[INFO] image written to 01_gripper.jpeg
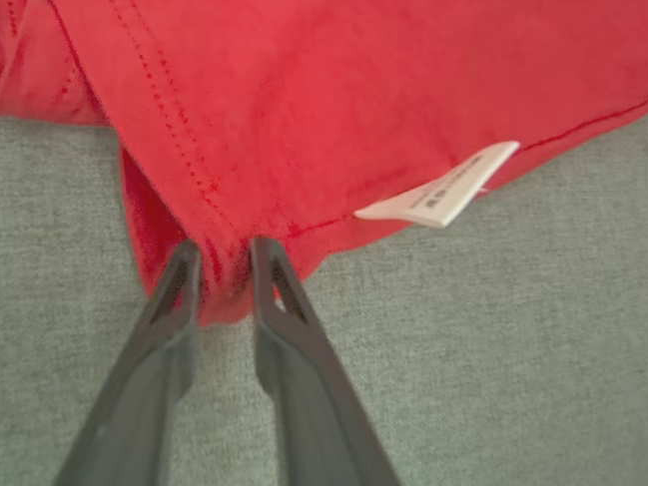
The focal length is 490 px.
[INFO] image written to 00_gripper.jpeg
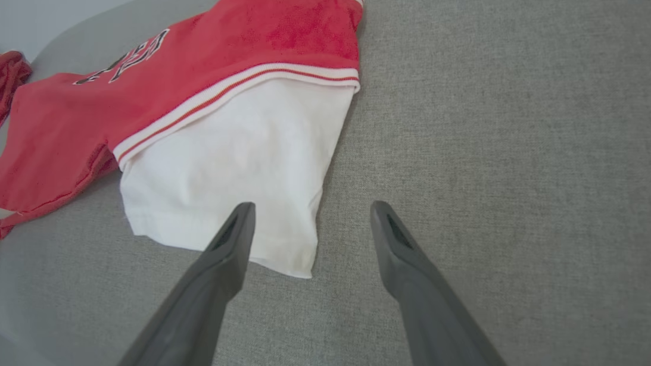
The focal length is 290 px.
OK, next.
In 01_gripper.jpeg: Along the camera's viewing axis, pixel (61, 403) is 0.09 m out.
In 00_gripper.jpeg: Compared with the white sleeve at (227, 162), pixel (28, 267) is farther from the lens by 0.10 m.
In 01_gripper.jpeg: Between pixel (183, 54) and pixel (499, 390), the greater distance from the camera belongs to pixel (499, 390).
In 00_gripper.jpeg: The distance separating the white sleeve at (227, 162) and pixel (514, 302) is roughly 0.15 m.
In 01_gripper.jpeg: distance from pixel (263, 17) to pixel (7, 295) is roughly 0.09 m
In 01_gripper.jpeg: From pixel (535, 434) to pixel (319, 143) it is 0.10 m.
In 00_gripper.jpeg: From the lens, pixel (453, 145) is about 0.15 m away.
